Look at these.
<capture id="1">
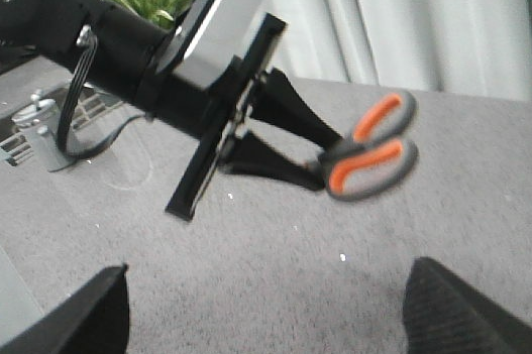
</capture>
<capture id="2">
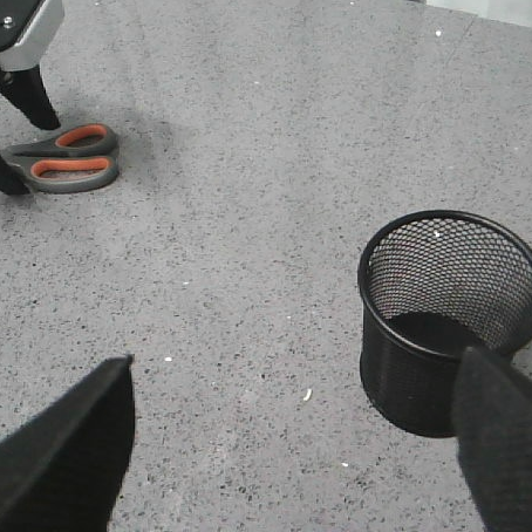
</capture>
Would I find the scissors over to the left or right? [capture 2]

left

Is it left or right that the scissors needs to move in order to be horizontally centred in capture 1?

left

